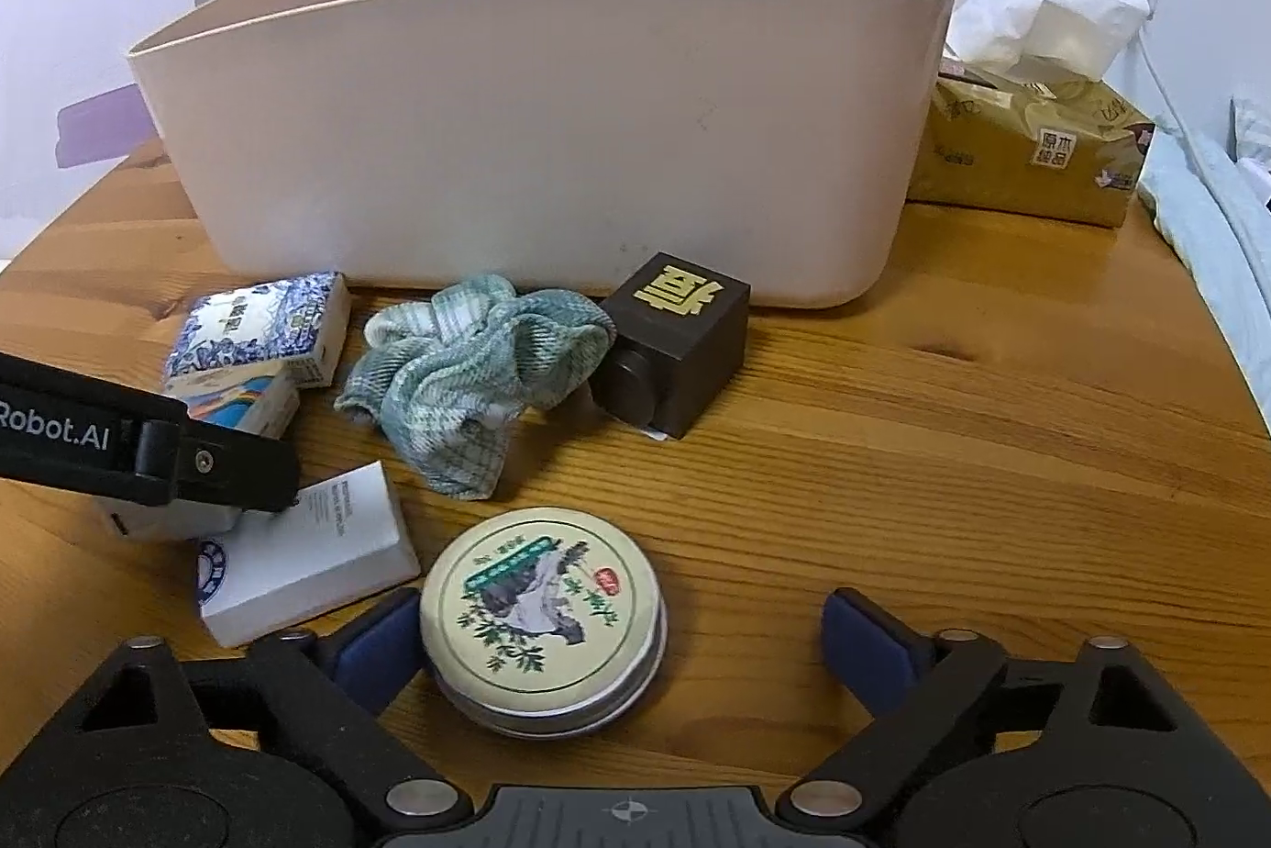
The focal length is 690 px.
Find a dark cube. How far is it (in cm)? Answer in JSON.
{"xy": [677, 350], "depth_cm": 17.7}
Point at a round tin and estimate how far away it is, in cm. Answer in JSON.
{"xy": [542, 606], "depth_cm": 12.6}
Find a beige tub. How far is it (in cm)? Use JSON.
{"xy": [542, 133], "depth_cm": 17.8}
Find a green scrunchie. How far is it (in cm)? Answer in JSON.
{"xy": [475, 367], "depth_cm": 15.4}
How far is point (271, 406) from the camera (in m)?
0.184
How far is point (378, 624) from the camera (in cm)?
11.2
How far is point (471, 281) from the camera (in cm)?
22.2
